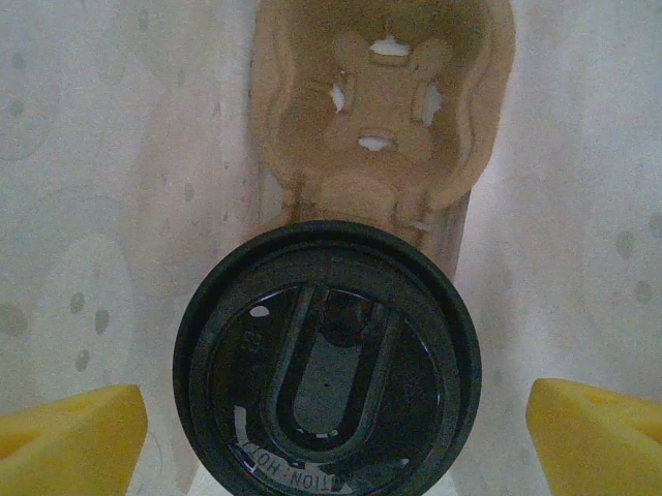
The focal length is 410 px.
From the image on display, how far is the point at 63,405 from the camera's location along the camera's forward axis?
0.080m

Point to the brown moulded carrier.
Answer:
(383,103)

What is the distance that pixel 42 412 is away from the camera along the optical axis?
3.00 inches

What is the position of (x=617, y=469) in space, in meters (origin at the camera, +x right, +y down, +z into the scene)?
(0.047, 0.037, 0.066)

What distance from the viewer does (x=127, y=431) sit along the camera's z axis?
0.087 m

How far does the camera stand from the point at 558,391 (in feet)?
0.271

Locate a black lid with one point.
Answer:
(326, 363)

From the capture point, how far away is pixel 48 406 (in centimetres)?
7.9

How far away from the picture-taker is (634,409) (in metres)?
0.073

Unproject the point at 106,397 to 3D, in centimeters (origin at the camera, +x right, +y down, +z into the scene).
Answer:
(-4.7, 3.1, 8.2)

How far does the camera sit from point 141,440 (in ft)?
0.307

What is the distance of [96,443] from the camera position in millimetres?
77
